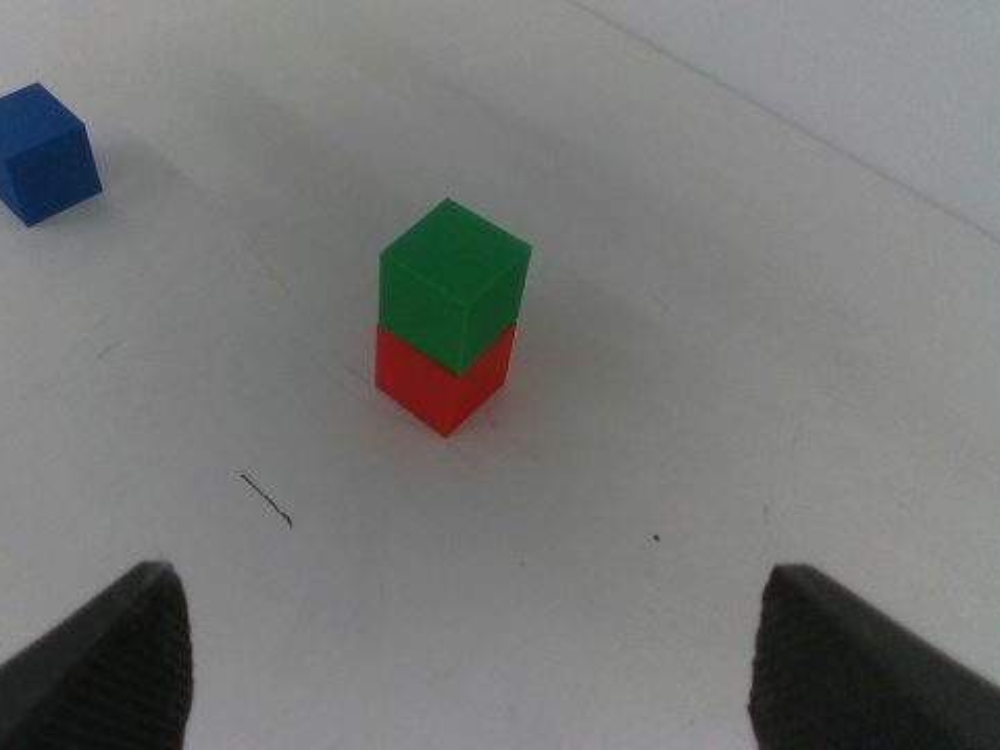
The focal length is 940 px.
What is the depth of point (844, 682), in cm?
9.6
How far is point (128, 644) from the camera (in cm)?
9.6
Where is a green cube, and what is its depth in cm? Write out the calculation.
Pixel: (457, 261)
Edge pixels: (412, 344), (489, 223)
Span in the image = √((489 − 412)² + (344 − 223)²) = 143 px
True span ≈ 6.6 cm
Depth = focal length × true span ÷ span in the image = 940 × 6.6 ÷ 143 = 43.4 cm
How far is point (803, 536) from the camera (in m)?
0.466
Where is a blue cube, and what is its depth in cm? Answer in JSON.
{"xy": [26, 134], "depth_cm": 52.3}
